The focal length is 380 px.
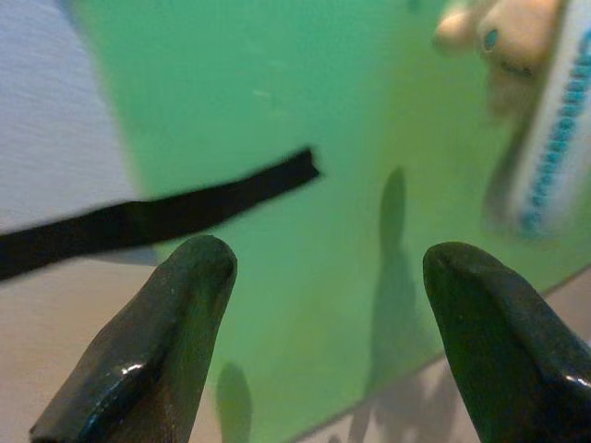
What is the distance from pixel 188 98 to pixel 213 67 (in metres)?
0.013

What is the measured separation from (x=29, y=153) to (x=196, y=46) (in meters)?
0.060

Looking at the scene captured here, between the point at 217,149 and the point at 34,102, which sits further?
the point at 217,149

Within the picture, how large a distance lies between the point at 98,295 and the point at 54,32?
89mm

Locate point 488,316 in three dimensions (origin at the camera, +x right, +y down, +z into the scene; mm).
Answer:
(36, 18, 70)

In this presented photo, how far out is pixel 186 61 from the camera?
118mm

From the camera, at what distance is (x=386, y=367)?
271 millimetres

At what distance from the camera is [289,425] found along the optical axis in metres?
0.241

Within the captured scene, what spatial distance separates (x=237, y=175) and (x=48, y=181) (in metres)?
0.061

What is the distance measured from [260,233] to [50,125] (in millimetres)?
82

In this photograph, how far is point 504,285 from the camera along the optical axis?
0.230ft

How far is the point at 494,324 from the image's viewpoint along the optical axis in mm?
68

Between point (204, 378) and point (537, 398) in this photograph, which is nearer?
point (537, 398)

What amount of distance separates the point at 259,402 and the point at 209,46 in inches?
7.19

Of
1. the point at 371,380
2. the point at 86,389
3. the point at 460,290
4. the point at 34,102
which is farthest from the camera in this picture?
the point at 371,380

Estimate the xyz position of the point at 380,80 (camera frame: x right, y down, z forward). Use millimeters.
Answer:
(34, -57, 154)

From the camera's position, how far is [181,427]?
0.231 ft

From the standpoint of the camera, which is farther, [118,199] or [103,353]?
[118,199]

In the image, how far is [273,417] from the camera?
22.6 centimetres

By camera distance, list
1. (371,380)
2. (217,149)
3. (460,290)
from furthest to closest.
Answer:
(371,380)
(217,149)
(460,290)

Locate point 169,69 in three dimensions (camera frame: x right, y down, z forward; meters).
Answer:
(-0.040, -0.047, 0.117)

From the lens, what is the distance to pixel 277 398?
0.218 m

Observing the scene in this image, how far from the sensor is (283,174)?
0.151m
